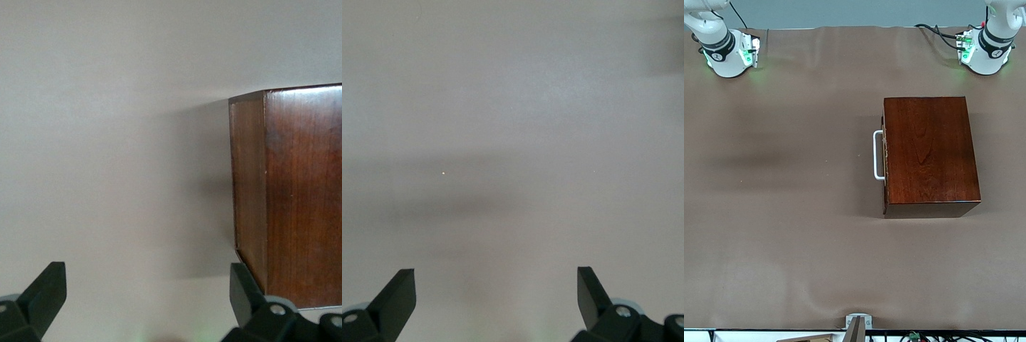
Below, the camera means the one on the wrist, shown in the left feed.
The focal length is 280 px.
Operator: Looking at this frame, should the TCP go left to align with the box @ (322, 198)? (yes/no)
Robot: No.
Operator: how far in front of the tool tip is the box @ (322, 198), along the approach
Robot: 24.3 cm.
